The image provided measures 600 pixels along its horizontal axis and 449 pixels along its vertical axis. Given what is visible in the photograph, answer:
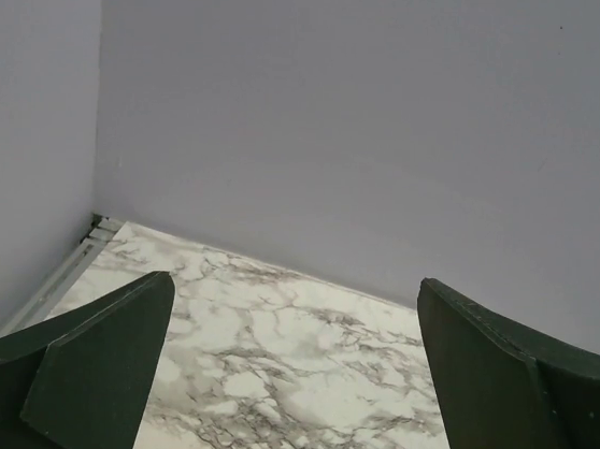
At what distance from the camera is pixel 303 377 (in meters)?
0.573

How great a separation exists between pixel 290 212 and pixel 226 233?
124mm

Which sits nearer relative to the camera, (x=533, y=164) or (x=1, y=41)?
(x=1, y=41)

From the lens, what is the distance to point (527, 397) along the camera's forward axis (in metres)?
0.073

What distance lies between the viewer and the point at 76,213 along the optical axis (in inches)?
26.30

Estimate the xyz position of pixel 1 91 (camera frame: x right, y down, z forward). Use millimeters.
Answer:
(-296, -132, 424)

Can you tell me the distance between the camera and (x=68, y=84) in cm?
53.9

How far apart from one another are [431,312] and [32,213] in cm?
56.2

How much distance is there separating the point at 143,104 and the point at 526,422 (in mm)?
658

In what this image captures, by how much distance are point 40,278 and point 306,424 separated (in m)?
0.422

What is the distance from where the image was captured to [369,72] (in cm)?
57.9

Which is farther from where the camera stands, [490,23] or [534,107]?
[534,107]

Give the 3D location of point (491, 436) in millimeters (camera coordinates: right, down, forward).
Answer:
(41, 45, 86)

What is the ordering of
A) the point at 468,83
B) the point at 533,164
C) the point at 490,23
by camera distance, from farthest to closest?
the point at 533,164, the point at 468,83, the point at 490,23

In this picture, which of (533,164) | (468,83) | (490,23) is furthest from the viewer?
(533,164)

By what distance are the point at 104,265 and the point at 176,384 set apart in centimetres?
22.8

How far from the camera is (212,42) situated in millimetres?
579

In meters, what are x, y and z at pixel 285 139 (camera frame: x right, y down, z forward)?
(-0.022, -0.129, 0.640)

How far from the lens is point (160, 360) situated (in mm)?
528

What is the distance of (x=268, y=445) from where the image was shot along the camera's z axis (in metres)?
0.479

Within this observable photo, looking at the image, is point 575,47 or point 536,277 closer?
point 575,47

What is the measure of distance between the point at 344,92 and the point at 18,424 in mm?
580

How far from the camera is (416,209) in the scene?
68.0 centimetres
